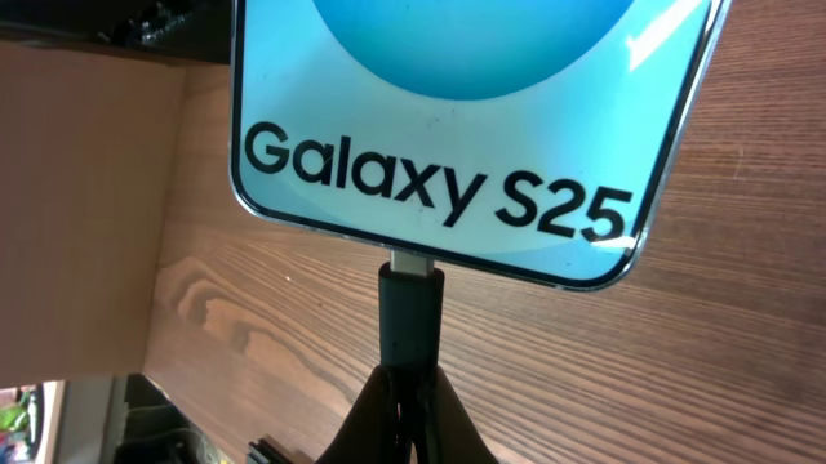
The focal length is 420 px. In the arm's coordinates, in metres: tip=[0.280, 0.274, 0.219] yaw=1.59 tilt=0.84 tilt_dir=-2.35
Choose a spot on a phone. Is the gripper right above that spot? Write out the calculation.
Phone: pixel (457, 126)
Where the gripper would land: (624, 322)
Offset right in the image ≈ 0.030 m (as if seen from straight overhead; perspective puts the point's pixel left of the landing spot)
Offset up in the image ≈ 0.045 m
Image right, in the arm's axes = (cos(yaw), sin(yaw)) = (cos(1.59), sin(1.59)) = (-0.019, 1.000)
Image up, in the arm's axes = (-sin(yaw), cos(yaw)) = (-1.000, -0.019)
Move = offset right × image right + offset up × image up = 0.030 × (-0.019, 1.000) + 0.045 × (-1.000, -0.019) = (-0.046, 0.029) m
Goal = tip + move = (0.280, 0.274) + (-0.046, 0.029) = (0.234, 0.303) m
Length of the move = √((-0.046)² + 0.029²) = 0.054 m
Lined up (within 0.02 m)? 0.054 ≥ 0.02, so no
